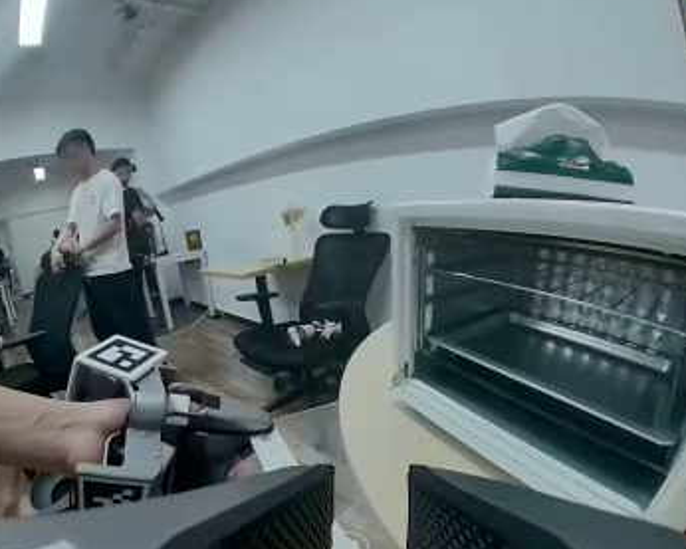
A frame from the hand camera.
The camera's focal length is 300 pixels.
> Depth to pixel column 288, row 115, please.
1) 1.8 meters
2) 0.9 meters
1
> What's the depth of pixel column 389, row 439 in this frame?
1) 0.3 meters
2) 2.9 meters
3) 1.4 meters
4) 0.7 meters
1
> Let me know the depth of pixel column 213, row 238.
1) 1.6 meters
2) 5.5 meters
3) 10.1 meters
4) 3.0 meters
4
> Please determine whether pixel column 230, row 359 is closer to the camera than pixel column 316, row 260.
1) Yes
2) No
2
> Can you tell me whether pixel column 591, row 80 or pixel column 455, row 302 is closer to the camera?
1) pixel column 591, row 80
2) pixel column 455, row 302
2
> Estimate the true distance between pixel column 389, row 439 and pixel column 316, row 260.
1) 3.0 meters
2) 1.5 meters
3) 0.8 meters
2
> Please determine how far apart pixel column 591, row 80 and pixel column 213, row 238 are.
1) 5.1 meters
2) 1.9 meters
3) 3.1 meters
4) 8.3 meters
3
